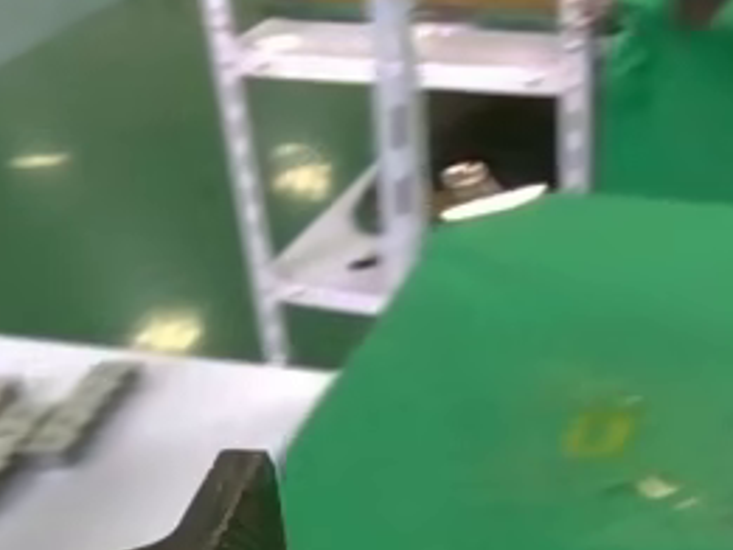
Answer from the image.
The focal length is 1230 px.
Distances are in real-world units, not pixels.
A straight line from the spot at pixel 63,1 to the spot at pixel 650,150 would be 0.952m long.
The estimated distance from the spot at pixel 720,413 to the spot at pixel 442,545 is 0.174m.
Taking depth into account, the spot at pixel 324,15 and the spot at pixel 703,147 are 0.545m apart.
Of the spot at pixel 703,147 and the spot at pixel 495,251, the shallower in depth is the spot at pixel 495,251.
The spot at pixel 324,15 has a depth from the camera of 1.603m.
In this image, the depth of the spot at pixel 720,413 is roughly 0.625m.
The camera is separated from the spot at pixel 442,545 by 0.558m.
